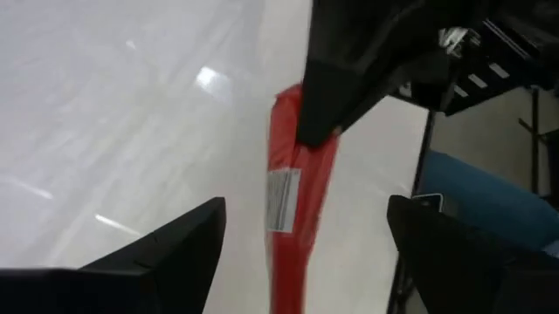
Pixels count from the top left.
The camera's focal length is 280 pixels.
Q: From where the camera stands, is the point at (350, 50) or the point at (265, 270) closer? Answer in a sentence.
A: The point at (350, 50) is nearer the lens.
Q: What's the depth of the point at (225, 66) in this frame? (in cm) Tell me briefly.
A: Roughly 30.8 centimeters.
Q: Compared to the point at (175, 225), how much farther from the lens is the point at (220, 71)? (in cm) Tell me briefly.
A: Something like 22.7 centimeters.
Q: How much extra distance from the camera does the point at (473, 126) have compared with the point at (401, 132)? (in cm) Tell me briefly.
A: 128.7 centimeters.
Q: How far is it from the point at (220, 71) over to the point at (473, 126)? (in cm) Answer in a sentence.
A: It comes to 182.9 centimeters.
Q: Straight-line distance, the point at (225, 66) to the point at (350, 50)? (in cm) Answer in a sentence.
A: I get 22.2 centimeters.
